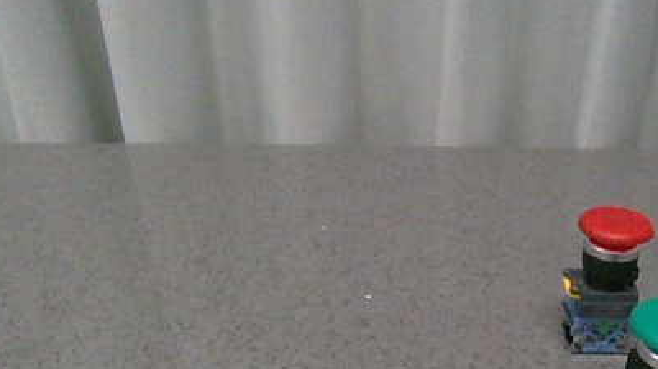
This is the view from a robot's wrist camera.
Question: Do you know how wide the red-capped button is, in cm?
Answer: 3.7 cm wide.

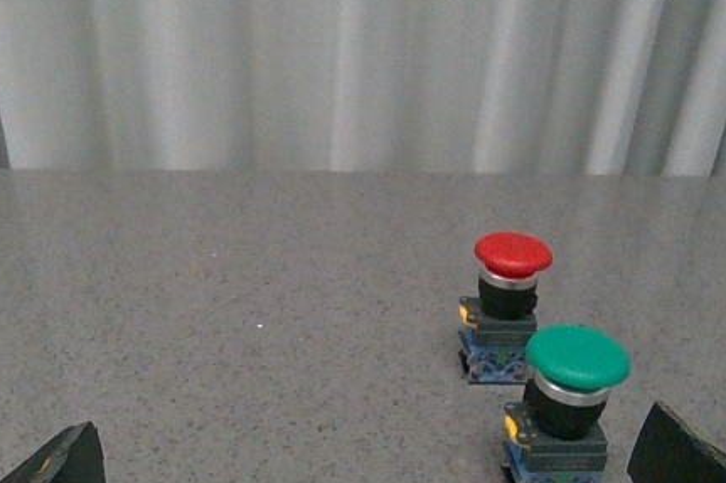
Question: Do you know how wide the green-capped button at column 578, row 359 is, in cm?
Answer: 3.7 cm wide.

